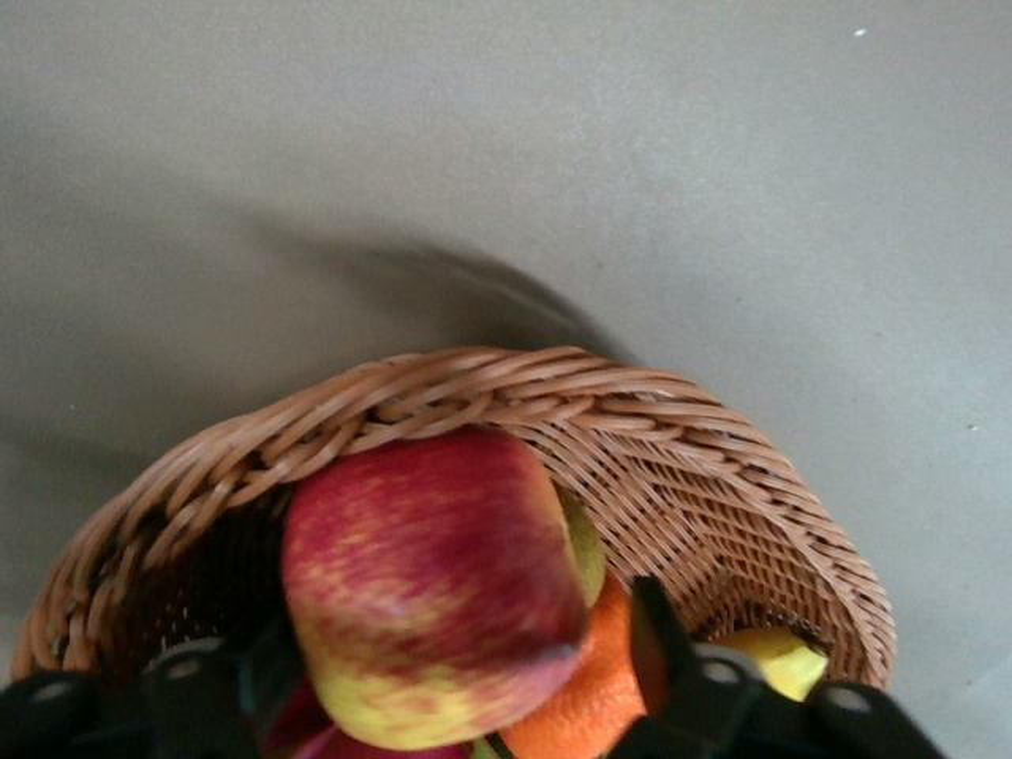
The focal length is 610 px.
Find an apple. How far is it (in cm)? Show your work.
Pixel: (427, 595)
Opposite edges: (295, 629), (570, 553)
Span in pixels = sqrt((570 - 295)^2 + (629 - 553)^2) = 285 px
True span: about 6.1 cm
Depth = focal length * true span / span in pixels = 610 * 6.1 / 285 = 13.1 cm
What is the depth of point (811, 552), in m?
0.208
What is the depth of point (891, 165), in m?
0.205
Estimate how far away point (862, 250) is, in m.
0.221
